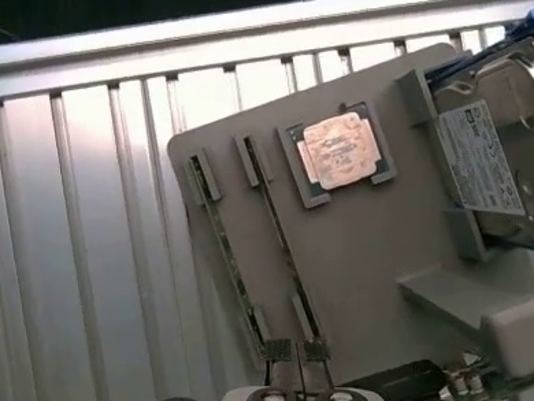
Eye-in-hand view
the processor chip located at (338, 152) est. width = 0.049m
depth to the processor chip located at (338, 152) = 0.350m
Distance (the hard drive located at (527, 147), the processor chip located at (338, 152)) = 0.126m
